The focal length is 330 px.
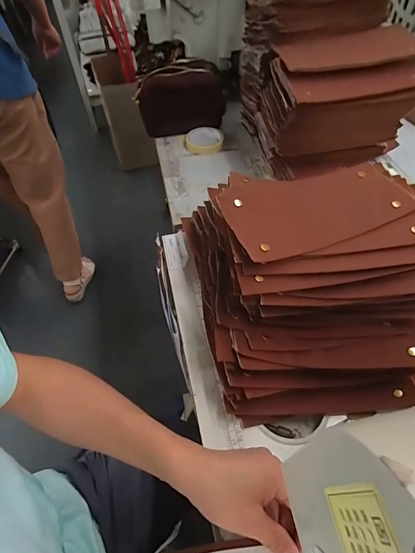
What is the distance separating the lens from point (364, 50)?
1.885 ft

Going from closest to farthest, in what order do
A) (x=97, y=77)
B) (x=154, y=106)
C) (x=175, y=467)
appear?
1. (x=175, y=467)
2. (x=154, y=106)
3. (x=97, y=77)

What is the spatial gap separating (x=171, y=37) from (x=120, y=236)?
2.896ft

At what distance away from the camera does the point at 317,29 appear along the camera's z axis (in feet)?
2.00

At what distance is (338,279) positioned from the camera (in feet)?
1.32

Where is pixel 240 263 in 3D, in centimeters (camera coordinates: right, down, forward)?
(3.9, -1.5, 39.2)

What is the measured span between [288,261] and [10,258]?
145.1 centimetres

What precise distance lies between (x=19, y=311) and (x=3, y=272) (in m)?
0.18

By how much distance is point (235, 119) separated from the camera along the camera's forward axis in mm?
829

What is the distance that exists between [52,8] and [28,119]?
3.348ft

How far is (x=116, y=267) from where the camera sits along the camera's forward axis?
1.56 metres

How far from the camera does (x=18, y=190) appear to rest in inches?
40.04

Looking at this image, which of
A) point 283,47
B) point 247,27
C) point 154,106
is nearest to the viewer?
point 283,47

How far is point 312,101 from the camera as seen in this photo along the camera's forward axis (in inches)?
21.54

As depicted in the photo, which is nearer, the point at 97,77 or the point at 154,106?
the point at 154,106

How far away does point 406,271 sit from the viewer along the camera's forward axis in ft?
1.32

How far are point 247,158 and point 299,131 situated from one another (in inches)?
6.45

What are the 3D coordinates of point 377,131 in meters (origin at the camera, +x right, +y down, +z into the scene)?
(0.325, -0.278, 0.627)

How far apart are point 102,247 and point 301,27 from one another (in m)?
1.19

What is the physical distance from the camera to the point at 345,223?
436 millimetres

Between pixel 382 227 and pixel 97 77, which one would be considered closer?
pixel 382 227

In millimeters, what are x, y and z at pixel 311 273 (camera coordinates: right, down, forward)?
(128, -4, 402)

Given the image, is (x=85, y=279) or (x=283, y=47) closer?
(x=283, y=47)
